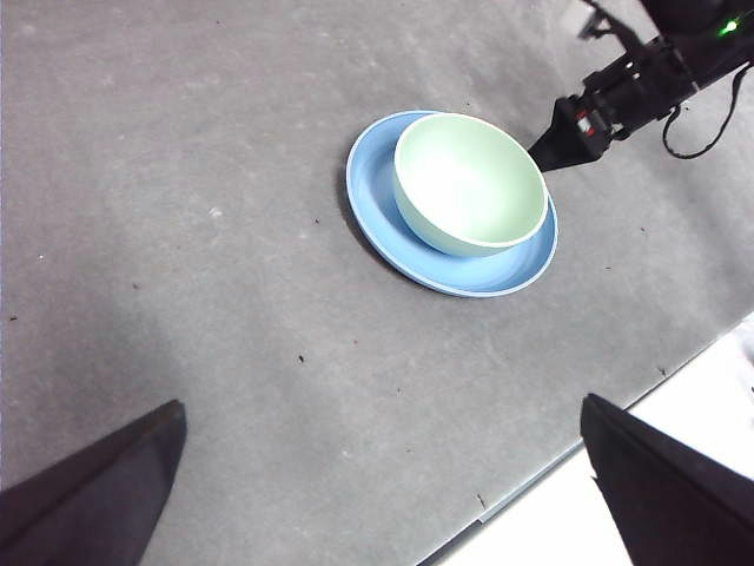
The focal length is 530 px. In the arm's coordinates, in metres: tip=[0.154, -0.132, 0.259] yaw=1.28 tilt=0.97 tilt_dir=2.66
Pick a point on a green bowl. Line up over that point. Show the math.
Green bowl: pixel (469, 188)
Going straight down, the gripper lands at: (278, 555)
Offset right in the image ≈ 0.148 m
Offset up in the image ≈ 0.321 m
Image right, in the arm's axes = (cos(yaw), sin(yaw)) = (cos(1.28), sin(1.28)) = (0.287, 0.958)
Image up, in the arm's axes = (-sin(yaw), cos(yaw)) = (-0.958, 0.287)
Move = offset right × image right + offset up × image up = 0.148 × (0.287, 0.958) + 0.321 × (-0.958, 0.287) = (-0.265, 0.234) m
New position = tip + move = (0.154, -0.132) + (-0.265, 0.234) = (-0.111, 0.102) m
Length of the move = √((-0.265)² + 0.234²) = 0.354 m
Lined up to begin with (within 0.02 m)? 0.354 ≥ 0.02, so no
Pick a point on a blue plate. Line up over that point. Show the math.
Blue plate: pixel (501, 274)
Going straight down, the gripper lands at: (278, 555)
Offset right in the image ≈ 0.168 m
Offset up in the image ≈ 0.221 m
Image right, in the arm's axes = (cos(yaw), sin(yaw)) = (cos(1.28), sin(1.28)) = (0.287, 0.958)
Image up, in the arm's axes = (-sin(yaw), cos(yaw)) = (-0.958, 0.287)
Move = offset right × image right + offset up × image up = 0.168 × (0.287, 0.958) + 0.221 × (-0.958, 0.287) = (-0.164, 0.224) m
New position = tip + move = (0.154, -0.132) + (-0.164, 0.224) = (-0.010, 0.092) m
Length of the move = √((-0.164)² + 0.224²) = 0.278 m
Lined up to begin with (within 0.02 m)? 0.278 ≥ 0.02, so no
